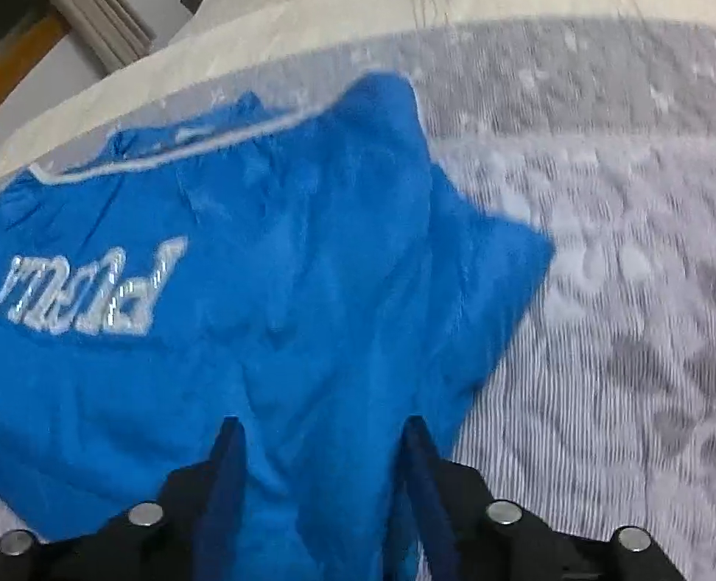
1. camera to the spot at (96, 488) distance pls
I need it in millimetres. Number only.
153
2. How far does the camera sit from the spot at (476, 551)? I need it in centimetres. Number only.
6.8
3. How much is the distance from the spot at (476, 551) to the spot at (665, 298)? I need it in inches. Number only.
6.0
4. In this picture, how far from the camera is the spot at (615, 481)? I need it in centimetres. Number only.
13.6
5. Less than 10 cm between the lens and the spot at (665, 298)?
Nope.
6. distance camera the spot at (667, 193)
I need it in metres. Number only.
0.184
